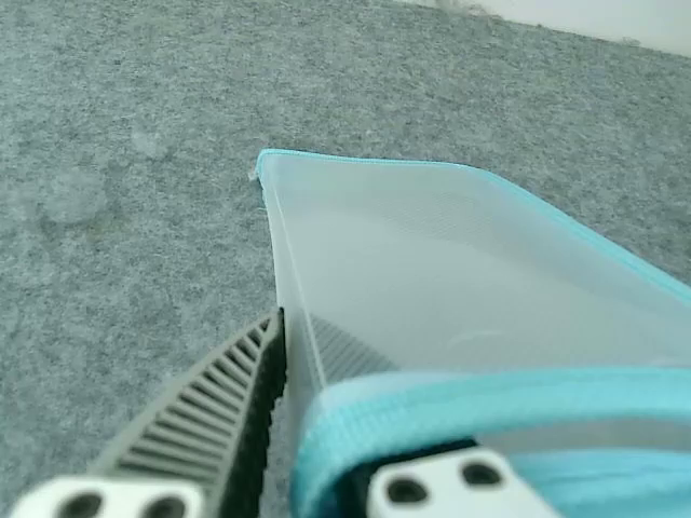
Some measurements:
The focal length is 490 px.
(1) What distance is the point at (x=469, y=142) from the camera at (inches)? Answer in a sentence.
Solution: In this image, the depth of the point at (x=469, y=142) is roughly 10.9 inches.
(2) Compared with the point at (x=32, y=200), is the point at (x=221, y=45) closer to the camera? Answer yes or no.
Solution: no
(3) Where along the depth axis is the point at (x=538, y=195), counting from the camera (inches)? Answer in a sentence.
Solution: The depth at the point at (x=538, y=195) is 10.3 inches.
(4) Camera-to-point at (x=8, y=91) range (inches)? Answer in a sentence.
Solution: The distance from the camera to the point at (x=8, y=91) is 10.2 inches.
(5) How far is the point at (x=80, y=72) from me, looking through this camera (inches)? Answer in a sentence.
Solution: The point at (x=80, y=72) has a depth from the camera of 10.7 inches.
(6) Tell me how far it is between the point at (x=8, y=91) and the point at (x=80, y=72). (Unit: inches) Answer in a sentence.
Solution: The distance separating the point at (x=8, y=91) and the point at (x=80, y=72) is roughly 1.5 inches.
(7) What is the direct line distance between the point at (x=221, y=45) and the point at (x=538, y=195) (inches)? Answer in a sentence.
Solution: The 3D distance between the point at (x=221, y=45) and the point at (x=538, y=195) comes to 8.0 inches.
